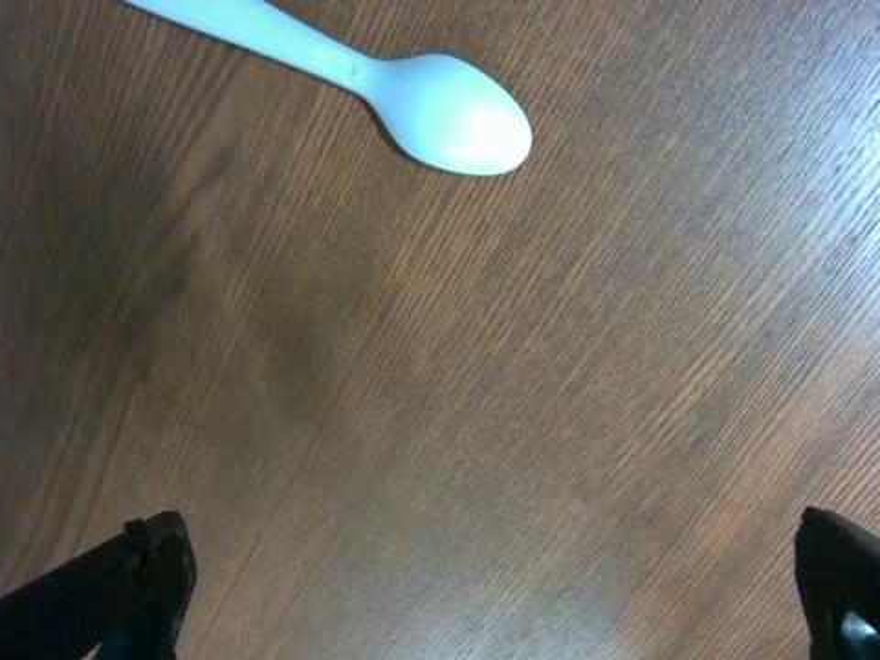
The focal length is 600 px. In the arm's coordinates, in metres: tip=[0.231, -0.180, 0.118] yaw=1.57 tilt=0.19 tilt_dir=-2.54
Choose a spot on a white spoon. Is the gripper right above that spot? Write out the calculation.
White spoon: pixel (453, 118)
Spot straight below the gripper: (519, 330)
Offset right in the image ≈ -0.022 m
Offset up in the image ≈ 0.072 m
Image right, in the arm's axes = (cos(yaw), sin(yaw)) = (cos(1.57), sin(1.57)) = (0.001, 1.000)
Image up, in the arm's axes = (-sin(yaw), cos(yaw)) = (-1.000, 0.001)
Move = offset right × image right + offset up × image up = -0.022 × (0.001, 1.000) + 0.072 × (-1.000, 0.001) = (-0.072, -0.022) m
Target = tip + move = (0.231, -0.180) + (-0.072, -0.022) = (0.159, -0.202) m
Length of the move = √((-0.072)² + (-0.022)²) = 0.075 m
Lined up (within 0.02 m)? 0.075 ≥ 0.02, so no
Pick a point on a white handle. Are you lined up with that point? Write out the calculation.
White handle: pixel (266, 30)
Spot straight below the gripper: (519, 330)
Offset right in the image ≈ -0.085 m
Offset up in the image ≈ 0.101 m
Image right, in the arm's axes = (cos(yaw), sin(yaw)) = (cos(1.57), sin(1.57)) = (0.001, 1.000)
Image up, in the arm's axes = (-sin(yaw), cos(yaw)) = (-1.000, 0.001)
Move = offset right × image right + offset up × image up = -0.085 × (0.001, 1.000) + 0.101 × (-1.000, 0.001) = (-0.101, -0.085) m
Target = tip + move = (0.231, -0.180) + (-0.101, -0.085) = (0.130, -0.265) m
Length of the move = √((-0.101)² + (-0.085)²) = 0.132 m
Lined up (within 0.02 m)? 0.132 ≥ 0.02, so no
